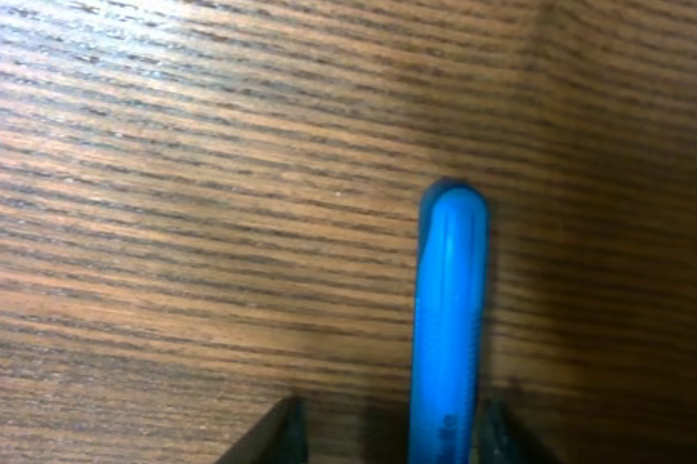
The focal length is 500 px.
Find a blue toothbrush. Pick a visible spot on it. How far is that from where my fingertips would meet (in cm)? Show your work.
Where the fingertips would meet: at (394, 423), depth ~ 9.5 cm
Blue toothbrush: at (450, 278), depth ~ 8.2 cm
Ahead = object depth - fingertip depth = 8.2 - 9.5 = -1.3 cm
Right of the fingertips ~ 0.9 cm
Down from the fingertips ~ -2.8 cm
Straight-line distance = sqrt(ahead**2 + right**2 + down**2) = sqrt((-1.3)**2 + 0.9**2 + (-2.8)**2) = 3.2 cm
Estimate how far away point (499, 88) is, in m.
0.085
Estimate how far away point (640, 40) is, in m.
0.084
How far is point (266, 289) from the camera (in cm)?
9.4
